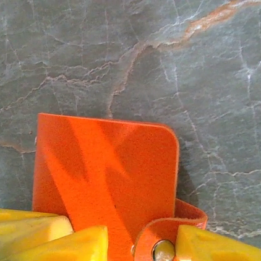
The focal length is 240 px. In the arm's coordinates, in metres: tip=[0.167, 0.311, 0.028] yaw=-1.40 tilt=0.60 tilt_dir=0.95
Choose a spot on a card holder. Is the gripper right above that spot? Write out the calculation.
Card holder: pixel (104, 176)
Where the gripper would land: (143, 237)
Offset right in the picture ≈ -0.016 m
Offset up in the picture ≈ 0.022 m
Picture right, in the arm's axes = (cos(yaw), sin(yaw)) = (cos(-1.40), sin(-1.40)) = (0.170, -0.985)
Picture up, in the arm's axes = (-sin(yaw), cos(yaw)) = (0.985, 0.170)
Move = offset right * picture right + offset up * picture up = -0.016 * (0.170, -0.985) + 0.022 * (0.985, 0.170) = (0.019, 0.019) m
Goal = tip + move = (0.167, 0.311) + (0.019, 0.019) = (0.186, 0.330) m
Length of the move = sqrt(0.019^2 + 0.019^2) = 0.027 m
Lined up (within 0.02 m)? 0.027 >= 0.02, so no
